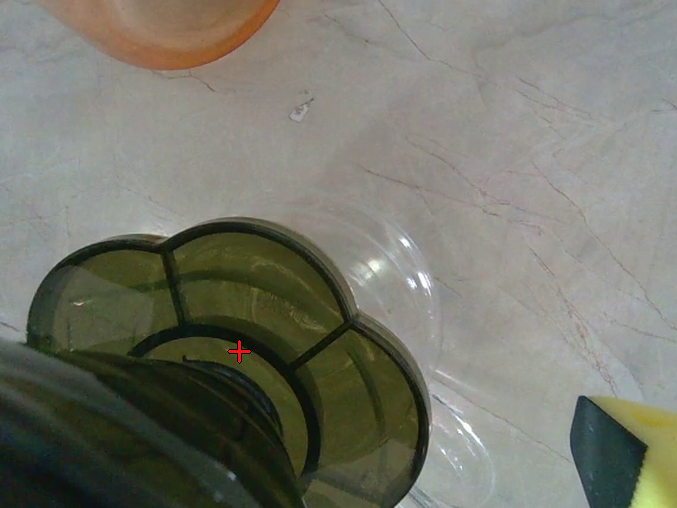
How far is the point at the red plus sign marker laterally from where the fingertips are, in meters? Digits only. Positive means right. -0.030
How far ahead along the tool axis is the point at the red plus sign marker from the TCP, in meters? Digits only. 0.010
